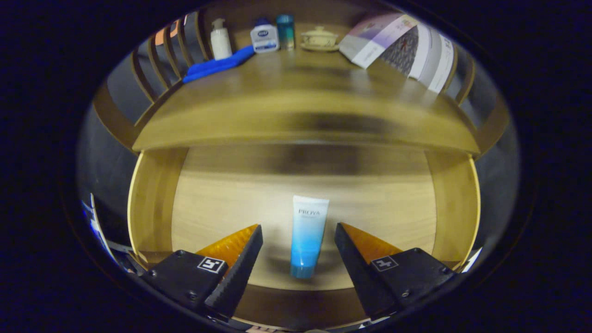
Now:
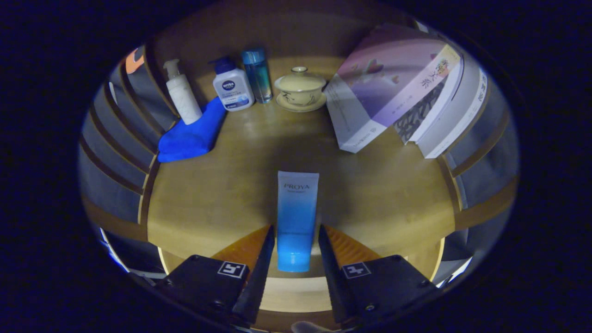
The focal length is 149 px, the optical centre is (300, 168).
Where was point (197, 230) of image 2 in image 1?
[205, 103]
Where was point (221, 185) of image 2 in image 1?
[246, 75]
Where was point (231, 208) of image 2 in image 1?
[253, 82]
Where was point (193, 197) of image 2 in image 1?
[213, 86]
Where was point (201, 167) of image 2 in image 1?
[228, 73]
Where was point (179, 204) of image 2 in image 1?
[195, 95]
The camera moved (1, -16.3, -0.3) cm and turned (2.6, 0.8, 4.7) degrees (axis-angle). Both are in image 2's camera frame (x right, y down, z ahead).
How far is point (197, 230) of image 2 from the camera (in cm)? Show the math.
In image 1: (205, 103)
Lens distortion: too large to triangulate
Depth by eye ≈ 13.8 cm
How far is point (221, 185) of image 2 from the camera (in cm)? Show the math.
In image 1: (246, 75)
Lens distortion: too large to triangulate
Depth by eye ≈ 17.0 cm
